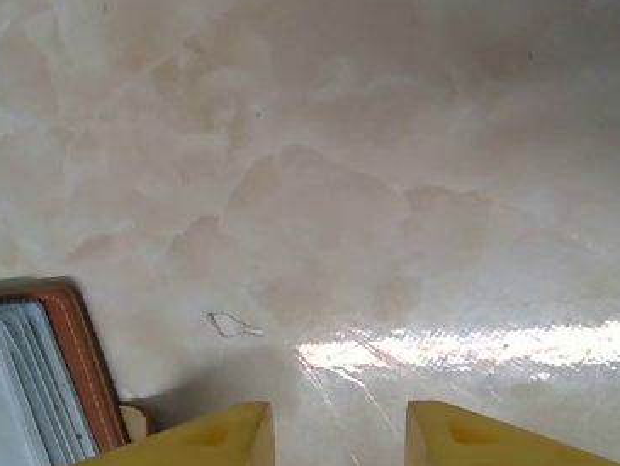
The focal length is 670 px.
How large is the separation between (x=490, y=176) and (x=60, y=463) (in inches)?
6.38

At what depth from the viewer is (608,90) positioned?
0.397 ft

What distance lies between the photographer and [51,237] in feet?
0.66

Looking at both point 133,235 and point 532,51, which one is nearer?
point 532,51

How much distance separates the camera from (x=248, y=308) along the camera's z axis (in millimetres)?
178

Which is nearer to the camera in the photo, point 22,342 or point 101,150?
point 101,150

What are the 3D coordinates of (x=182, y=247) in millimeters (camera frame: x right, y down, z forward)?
(-34, 4, 181)

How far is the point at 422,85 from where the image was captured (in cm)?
13.7

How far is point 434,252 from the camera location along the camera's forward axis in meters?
0.15

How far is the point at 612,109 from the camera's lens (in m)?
0.12

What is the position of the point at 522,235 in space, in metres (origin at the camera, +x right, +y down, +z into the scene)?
(0.044, 0.000, 0.138)

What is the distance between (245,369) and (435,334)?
57 mm

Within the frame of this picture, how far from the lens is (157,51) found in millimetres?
163

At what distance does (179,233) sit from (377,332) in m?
0.06

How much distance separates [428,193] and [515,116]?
2.5cm

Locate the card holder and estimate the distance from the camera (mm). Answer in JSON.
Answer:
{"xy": [85, 361], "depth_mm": 206}

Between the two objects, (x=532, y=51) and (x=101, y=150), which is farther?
(x=101, y=150)

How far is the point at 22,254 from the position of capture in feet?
0.69
